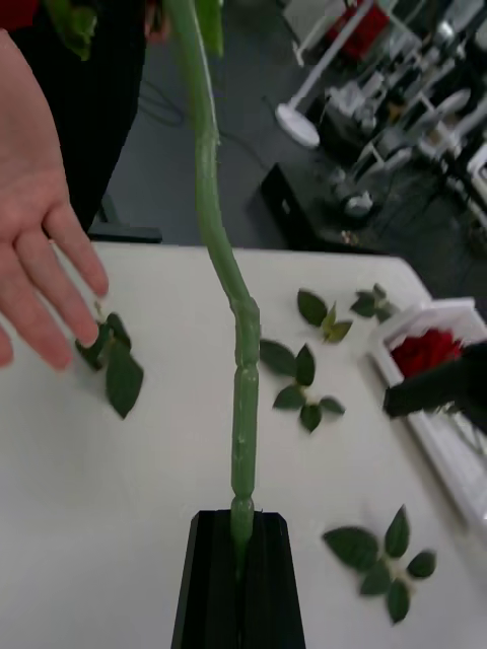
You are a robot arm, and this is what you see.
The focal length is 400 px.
I need the actual distance from the spot at (208, 456) to the spot at (182, 532), not the on-screen one. (Unit: m) Just the number. -> 0.078
Taking the spot at (31, 384) as the closer one, how much farther is the spot at (327, 464)? (Unit: m) Just the number. -> 0.149
How far into the scene is the spot at (208, 456), counting from the camera? (Unit: m) Just the number. -> 0.409
